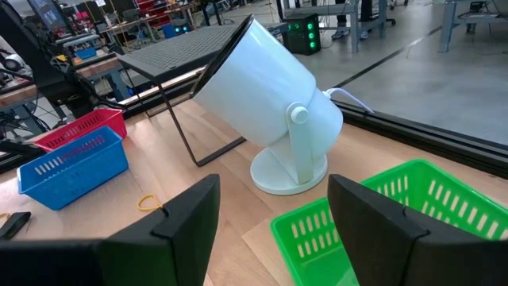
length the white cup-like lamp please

7.7 in

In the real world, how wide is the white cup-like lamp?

3.8 in

